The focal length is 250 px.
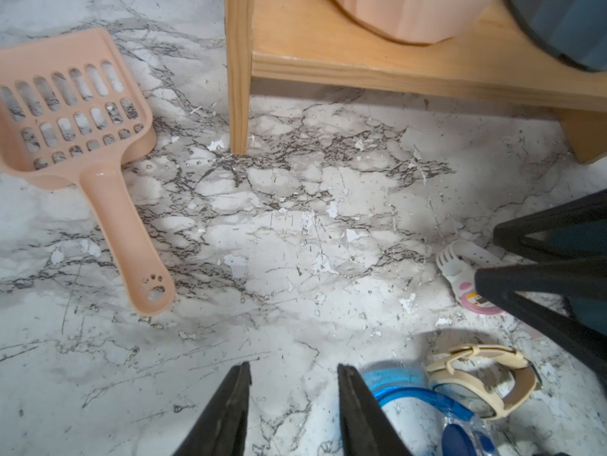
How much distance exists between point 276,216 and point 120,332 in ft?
0.385

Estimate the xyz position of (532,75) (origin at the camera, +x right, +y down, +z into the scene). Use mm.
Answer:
(150, -94, 177)

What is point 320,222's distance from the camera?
194 millimetres

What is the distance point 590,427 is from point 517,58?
0.801 feet

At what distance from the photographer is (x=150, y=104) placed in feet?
0.640

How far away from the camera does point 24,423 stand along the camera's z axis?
0.396ft

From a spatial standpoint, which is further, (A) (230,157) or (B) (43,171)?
(A) (230,157)

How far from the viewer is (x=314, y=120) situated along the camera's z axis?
22.5cm

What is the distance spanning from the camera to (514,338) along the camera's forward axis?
19.6 centimetres

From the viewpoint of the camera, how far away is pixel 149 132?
6.62 inches

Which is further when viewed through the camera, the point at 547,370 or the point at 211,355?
the point at 547,370

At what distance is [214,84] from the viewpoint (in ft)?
0.705

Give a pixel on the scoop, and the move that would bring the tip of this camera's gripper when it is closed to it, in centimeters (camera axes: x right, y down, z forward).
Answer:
(113, 205), offset (-11.2, -6.5, 5.6)

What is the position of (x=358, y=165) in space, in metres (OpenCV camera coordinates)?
(0.046, -0.050, 0.219)

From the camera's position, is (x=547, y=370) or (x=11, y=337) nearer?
(x=11, y=337)

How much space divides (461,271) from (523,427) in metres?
0.102

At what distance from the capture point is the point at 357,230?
0.198 m

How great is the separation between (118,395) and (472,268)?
9.16 inches
